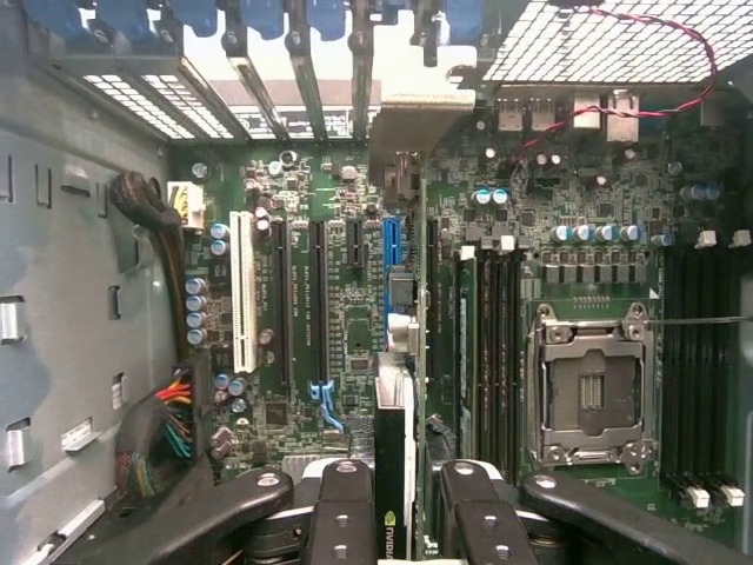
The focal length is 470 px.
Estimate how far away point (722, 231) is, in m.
0.263
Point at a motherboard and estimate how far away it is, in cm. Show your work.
Location: (571, 250)
Edge pixels: (189, 315), (736, 328)
Size in pixels = sqrt((736 - 189)^2 + (328 - 315)^2) = 547 px
Actual size: about 31.5 cm
Depth = focal length * actual size / size in pixels = 470 * 31.5 / 547 = 27.1 cm
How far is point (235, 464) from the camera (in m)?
0.262
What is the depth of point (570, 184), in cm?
26.3
